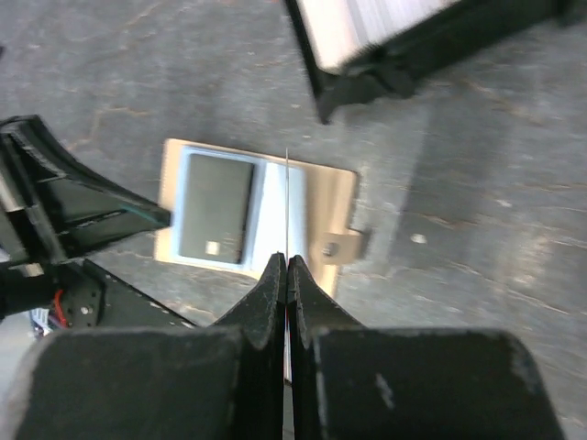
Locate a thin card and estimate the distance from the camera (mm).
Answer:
(287, 197), 276 mm

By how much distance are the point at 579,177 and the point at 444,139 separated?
0.076m

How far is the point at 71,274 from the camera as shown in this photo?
0.426 meters

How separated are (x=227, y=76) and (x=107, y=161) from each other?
7.13 inches

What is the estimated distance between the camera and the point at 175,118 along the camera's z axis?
0.341m

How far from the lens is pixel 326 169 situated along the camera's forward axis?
27.0cm

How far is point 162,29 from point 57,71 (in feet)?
0.595

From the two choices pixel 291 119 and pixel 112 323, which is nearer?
pixel 291 119

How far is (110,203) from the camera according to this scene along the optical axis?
0.886ft

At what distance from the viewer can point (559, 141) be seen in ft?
0.667

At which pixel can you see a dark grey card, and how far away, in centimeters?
[215, 220], 29.2 centimeters

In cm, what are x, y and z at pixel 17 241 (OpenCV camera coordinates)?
(-18.1, 1.3, 23.5)

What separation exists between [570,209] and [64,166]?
0.324 meters

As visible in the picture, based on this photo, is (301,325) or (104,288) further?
(104,288)

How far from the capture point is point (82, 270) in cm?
42.2

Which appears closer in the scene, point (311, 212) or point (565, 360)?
point (565, 360)

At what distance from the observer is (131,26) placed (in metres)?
0.362

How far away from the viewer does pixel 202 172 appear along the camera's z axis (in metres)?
0.284

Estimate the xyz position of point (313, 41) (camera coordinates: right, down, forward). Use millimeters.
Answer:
(13, -106, 211)
